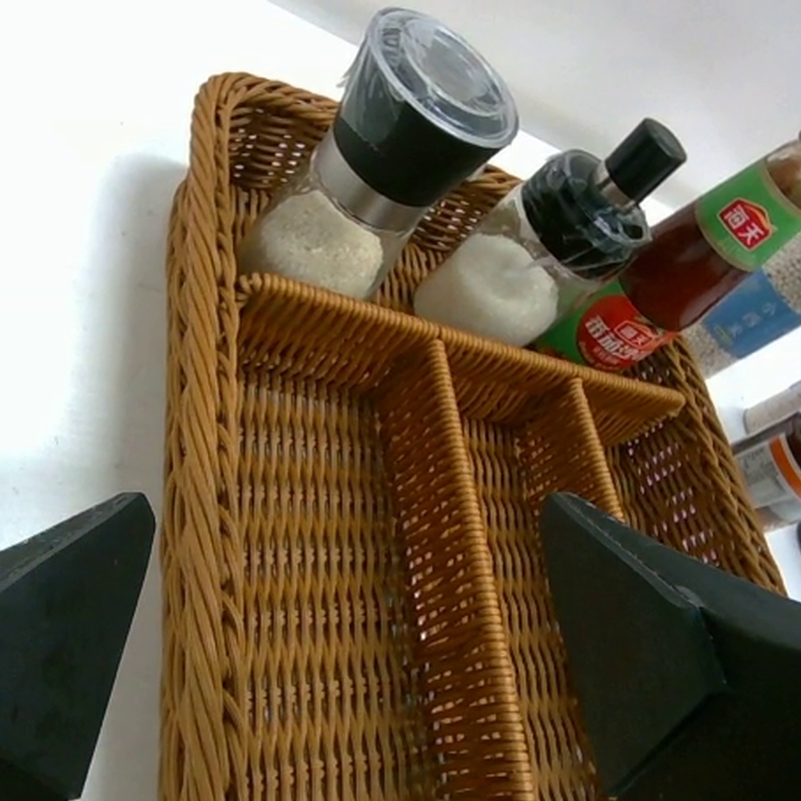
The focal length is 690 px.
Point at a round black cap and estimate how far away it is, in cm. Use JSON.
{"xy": [650, 154], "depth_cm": 27.7}
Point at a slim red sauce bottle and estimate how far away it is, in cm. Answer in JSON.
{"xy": [724, 233], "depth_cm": 29.3}
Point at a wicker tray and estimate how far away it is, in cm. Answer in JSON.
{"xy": [367, 680], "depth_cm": 25.9}
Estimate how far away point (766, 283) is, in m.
0.444
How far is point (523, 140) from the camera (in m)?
0.564
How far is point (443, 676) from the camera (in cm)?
25.4
